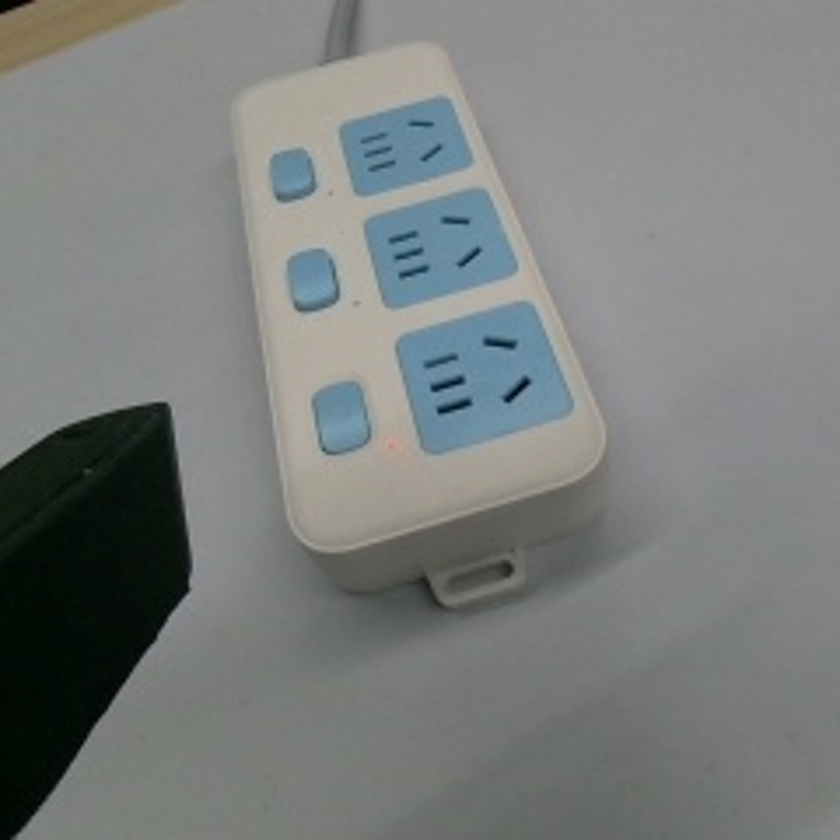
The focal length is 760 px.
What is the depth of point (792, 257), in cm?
21.4
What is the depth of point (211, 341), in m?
0.223
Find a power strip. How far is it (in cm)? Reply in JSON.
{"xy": [432, 397], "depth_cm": 16.9}
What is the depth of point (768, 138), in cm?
23.9
